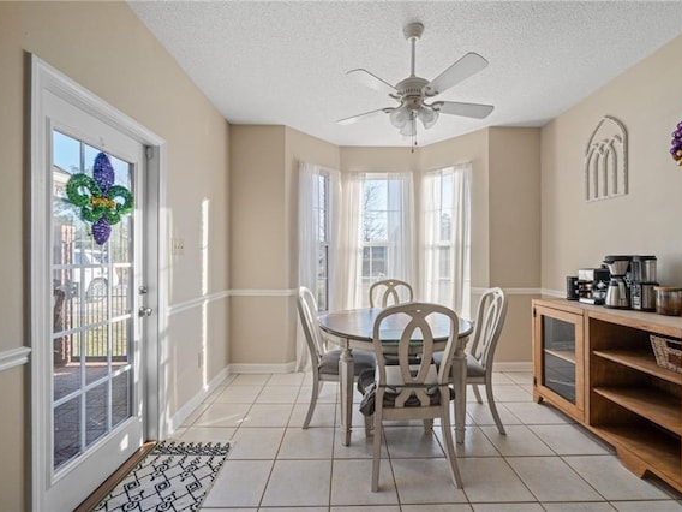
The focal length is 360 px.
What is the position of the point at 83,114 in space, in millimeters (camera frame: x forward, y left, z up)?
(1787, 1268, 696)

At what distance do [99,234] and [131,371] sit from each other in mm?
923

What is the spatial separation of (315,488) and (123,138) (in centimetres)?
227

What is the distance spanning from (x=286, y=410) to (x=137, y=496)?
1.21 meters

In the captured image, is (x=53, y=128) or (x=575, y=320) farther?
(x=575, y=320)

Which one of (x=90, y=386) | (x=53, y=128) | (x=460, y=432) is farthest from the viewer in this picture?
(x=460, y=432)

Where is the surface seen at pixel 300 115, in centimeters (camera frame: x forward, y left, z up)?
(355, 40, 139)

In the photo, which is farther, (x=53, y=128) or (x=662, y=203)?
(x=662, y=203)

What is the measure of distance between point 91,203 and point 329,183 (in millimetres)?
2759

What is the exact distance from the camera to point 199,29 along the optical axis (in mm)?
2225

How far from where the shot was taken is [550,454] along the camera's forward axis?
2.23m

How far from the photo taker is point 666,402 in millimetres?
2118

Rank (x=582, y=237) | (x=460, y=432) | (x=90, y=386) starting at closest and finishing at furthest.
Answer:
1. (x=90, y=386)
2. (x=460, y=432)
3. (x=582, y=237)

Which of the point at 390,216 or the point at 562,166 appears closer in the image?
the point at 562,166

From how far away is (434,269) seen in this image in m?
4.24

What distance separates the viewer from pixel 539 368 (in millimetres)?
2956

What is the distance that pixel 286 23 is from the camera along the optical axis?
2146 millimetres

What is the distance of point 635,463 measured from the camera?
79.5 inches

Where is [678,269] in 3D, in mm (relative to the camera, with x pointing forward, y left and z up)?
(2266, -2187, -89)

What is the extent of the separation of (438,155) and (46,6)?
368 cm

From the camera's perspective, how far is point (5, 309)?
1316mm

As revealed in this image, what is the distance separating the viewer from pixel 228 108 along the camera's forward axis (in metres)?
3.43

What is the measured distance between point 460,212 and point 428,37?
213cm
